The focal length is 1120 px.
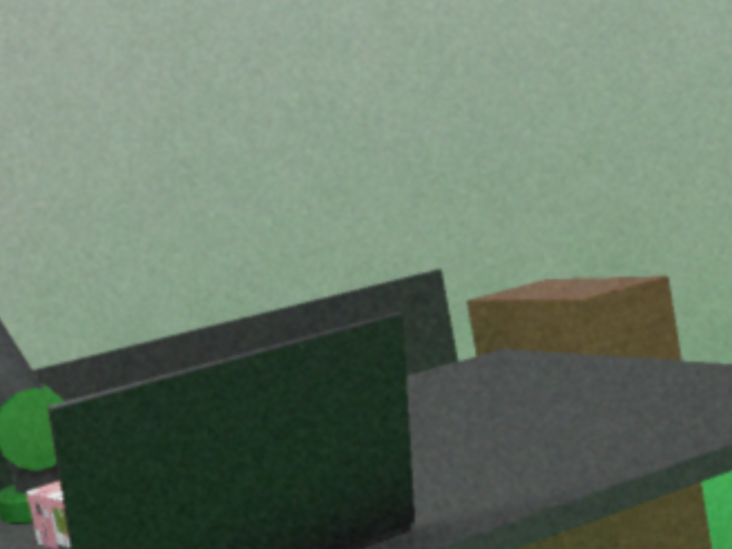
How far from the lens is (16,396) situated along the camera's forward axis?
1414 millimetres

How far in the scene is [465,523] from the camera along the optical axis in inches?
45.18

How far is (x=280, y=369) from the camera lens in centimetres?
102.3

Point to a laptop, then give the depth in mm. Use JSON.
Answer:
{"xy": [228, 478], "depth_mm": 1011}

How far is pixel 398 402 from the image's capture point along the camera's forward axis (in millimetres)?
1110

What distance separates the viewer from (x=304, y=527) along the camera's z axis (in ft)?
3.514

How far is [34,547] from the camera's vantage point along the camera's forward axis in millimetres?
1305

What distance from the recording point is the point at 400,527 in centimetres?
114.1

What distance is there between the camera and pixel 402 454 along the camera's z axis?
1.125m
